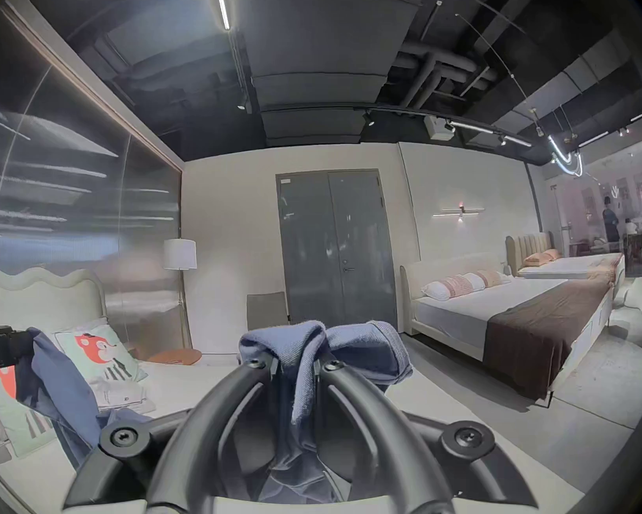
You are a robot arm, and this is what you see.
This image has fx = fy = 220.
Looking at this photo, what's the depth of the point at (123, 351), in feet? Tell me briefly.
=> It's roughly 2.7 feet from the lens.
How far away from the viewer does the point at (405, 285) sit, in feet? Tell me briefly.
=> Estimated at 9.2 feet.
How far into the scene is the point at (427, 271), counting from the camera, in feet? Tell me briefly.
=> 9.0 feet from the camera.
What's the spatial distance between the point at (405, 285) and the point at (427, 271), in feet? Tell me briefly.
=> That's roughly 1.1 feet.
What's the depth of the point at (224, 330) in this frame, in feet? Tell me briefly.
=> It's about 8.5 feet away.
